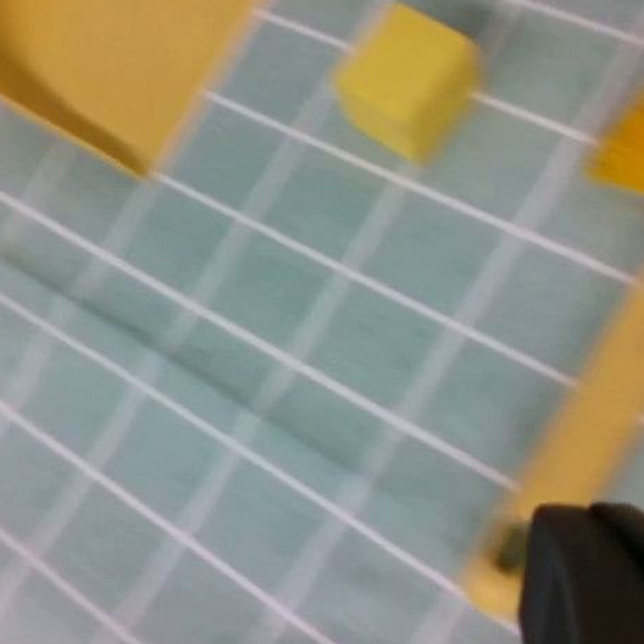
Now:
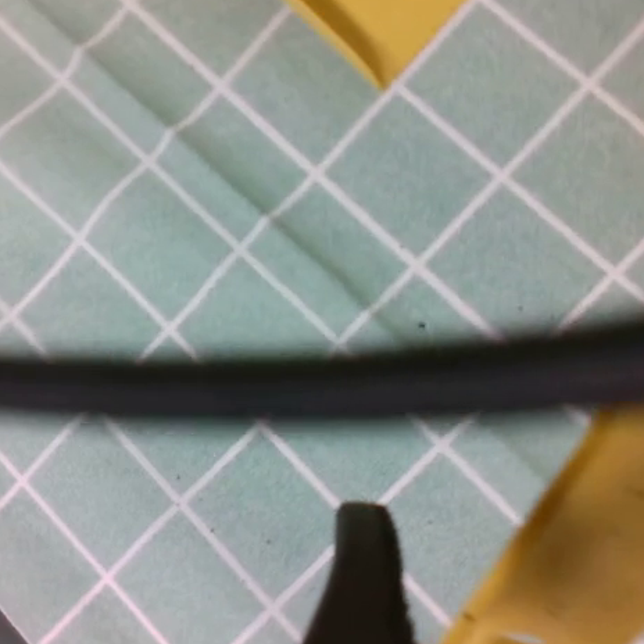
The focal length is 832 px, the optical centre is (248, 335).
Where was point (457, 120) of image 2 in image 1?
[204, 186]
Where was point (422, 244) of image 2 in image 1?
[197, 291]
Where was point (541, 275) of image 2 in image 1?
[295, 291]
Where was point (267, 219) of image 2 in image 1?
[71, 302]
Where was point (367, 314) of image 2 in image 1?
[163, 359]
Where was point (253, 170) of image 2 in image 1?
[55, 265]
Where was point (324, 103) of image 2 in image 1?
[101, 199]
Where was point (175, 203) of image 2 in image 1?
out of view
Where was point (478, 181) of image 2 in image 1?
[230, 229]
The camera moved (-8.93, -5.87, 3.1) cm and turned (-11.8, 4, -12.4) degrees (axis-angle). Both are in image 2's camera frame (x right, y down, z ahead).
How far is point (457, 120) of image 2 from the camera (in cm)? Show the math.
In image 1: (204, 186)
Lens distortion: small
With the camera's turn undone = (204, 186) rotated by (11.8, -4, 12.4) degrees = (196, -13)
Shift in x = 196 - 457 = -261 px
Pixels from centre = 196 - 248 = -52 px
Depth = (focal length × move right - pixels from centre × move ahead) / shift = (832 × (-8.93) - (-52) × 3.1) / (-261) = (-7429.76 - (-161.2)) / (-261) = -7268.56 / (-261) = 27.8 cm
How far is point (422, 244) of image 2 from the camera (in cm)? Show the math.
In image 1: (197, 291)
Lens distortion: small
With the camera's turn undone = (197, 291) rotated by (11.8, -4, 12.4) degrees = (166, 98)
Shift in x = 166 - 422 = -256 px
Pixels from centre = 166 - 248 = -82 px
Depth = (focal length × move right - pixels from centre × move ahead) / shift = (832 × (-8.93) - (-82) × 3.1) / (-256) = (-7429.76 - (-254.2)) / (-256) = -7175.56 / (-256) = 28.0 cm
